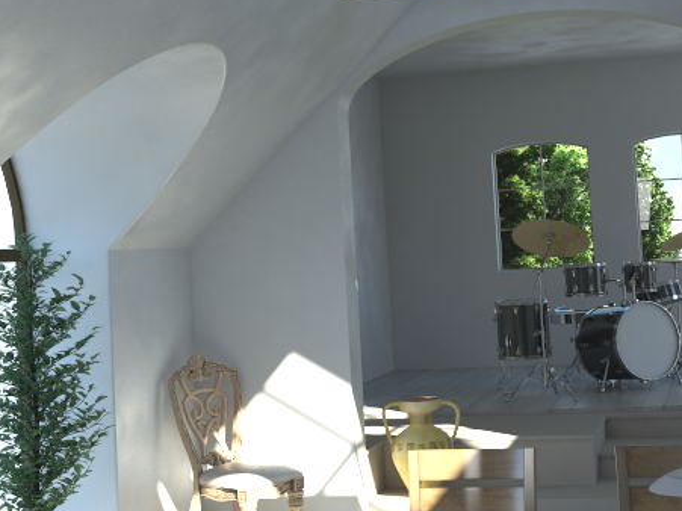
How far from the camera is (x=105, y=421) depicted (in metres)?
7.54

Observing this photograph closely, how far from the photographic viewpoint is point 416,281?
44.4 feet

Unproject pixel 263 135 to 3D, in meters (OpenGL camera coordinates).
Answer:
(-0.46, 0.72, -7.99)

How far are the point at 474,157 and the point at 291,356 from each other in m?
5.37

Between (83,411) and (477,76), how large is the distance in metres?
7.24

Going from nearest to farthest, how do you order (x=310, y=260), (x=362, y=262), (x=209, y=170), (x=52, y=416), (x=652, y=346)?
(x=52, y=416), (x=209, y=170), (x=310, y=260), (x=652, y=346), (x=362, y=262)

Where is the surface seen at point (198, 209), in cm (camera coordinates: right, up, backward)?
(-86, 28, -816)

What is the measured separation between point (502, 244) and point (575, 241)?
2725mm

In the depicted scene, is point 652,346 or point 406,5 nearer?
point 406,5

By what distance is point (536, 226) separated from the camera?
10566mm

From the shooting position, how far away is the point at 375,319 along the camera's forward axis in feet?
42.7

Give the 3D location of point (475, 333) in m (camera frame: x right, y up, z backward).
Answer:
(1.34, -0.76, -13.37)

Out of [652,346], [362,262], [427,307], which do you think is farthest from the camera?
[427,307]

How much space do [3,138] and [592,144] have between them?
8466mm

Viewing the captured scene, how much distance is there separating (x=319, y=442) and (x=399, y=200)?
545 cm

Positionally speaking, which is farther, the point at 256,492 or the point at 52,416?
the point at 256,492

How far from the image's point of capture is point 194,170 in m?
7.54

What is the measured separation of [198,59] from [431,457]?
2.58 meters

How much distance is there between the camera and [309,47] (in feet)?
24.2

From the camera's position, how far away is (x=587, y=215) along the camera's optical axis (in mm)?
13147

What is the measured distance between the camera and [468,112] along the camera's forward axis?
43.8 feet

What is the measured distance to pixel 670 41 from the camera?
1189 cm
